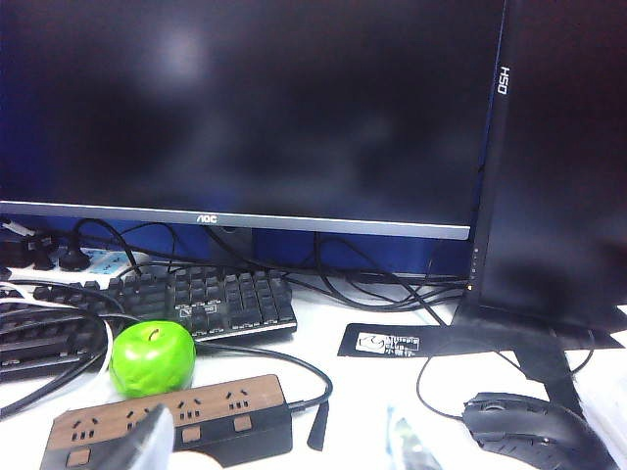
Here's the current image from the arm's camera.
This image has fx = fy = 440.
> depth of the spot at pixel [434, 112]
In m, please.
0.484 m
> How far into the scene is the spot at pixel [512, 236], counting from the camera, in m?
0.517 m
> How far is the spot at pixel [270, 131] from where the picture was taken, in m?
0.502 m
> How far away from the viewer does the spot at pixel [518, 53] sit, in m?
0.444 m
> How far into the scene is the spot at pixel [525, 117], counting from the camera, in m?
0.465 m
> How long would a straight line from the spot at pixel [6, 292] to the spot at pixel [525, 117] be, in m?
0.634 m
